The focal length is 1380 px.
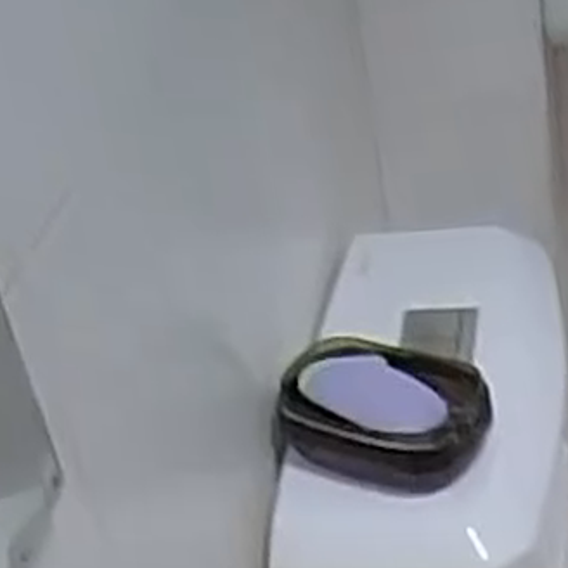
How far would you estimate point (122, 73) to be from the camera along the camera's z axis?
1076 millimetres

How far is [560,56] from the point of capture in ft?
3.624

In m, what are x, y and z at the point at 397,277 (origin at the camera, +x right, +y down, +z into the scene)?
(0.075, -0.004, 0.914)

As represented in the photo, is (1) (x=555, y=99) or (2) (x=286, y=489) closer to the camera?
(2) (x=286, y=489)

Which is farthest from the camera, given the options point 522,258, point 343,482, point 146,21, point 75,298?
point 75,298

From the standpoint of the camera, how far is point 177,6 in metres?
0.993

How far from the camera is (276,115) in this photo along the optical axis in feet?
3.705

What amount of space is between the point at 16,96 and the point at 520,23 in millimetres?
401

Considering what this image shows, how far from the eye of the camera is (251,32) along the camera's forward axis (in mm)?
1031

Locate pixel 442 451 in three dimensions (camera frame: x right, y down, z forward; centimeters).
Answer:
(8.4, 8.8, 72.7)

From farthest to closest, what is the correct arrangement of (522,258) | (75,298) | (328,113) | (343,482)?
(75,298) > (328,113) > (522,258) > (343,482)

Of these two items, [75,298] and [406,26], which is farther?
[75,298]

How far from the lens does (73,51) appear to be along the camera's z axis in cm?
104.9

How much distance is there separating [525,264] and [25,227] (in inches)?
20.82

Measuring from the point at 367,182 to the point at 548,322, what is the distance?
387mm

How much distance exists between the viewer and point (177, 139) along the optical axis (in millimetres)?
1150

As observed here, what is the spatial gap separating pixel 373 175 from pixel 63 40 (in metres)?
0.313

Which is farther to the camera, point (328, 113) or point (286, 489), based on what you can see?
point (328, 113)

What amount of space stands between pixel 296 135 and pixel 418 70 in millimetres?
114

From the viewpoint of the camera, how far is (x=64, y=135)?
3.758ft

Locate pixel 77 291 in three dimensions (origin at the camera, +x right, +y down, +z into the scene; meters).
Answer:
(-0.190, 0.008, 1.298)

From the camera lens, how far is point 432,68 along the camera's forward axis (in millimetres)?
1130

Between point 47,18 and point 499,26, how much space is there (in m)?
0.350
